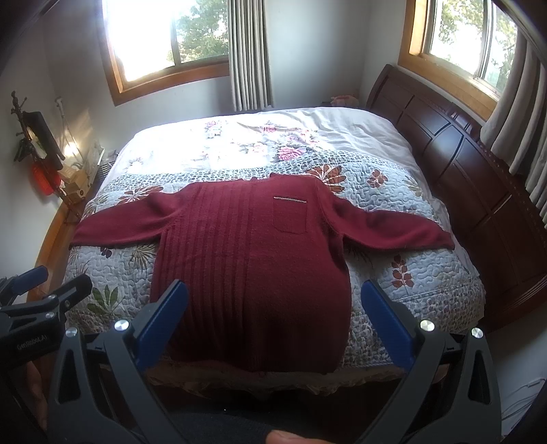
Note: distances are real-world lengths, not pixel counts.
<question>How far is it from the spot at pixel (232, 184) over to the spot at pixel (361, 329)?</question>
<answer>Roughly 0.528 m.</answer>
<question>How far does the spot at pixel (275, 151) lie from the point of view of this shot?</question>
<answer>Roughly 1.075 m.</answer>
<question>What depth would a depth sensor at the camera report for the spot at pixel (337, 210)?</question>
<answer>Roughly 0.603 m.</answer>
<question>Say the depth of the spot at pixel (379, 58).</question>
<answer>Roughly 1.278 m.</answer>
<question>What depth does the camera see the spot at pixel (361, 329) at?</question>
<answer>Roughly 0.442 m.</answer>
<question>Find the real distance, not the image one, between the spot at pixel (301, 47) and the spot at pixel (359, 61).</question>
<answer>Roughly 0.639 m.</answer>
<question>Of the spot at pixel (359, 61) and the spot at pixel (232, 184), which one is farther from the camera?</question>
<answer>The spot at pixel (359, 61).</answer>
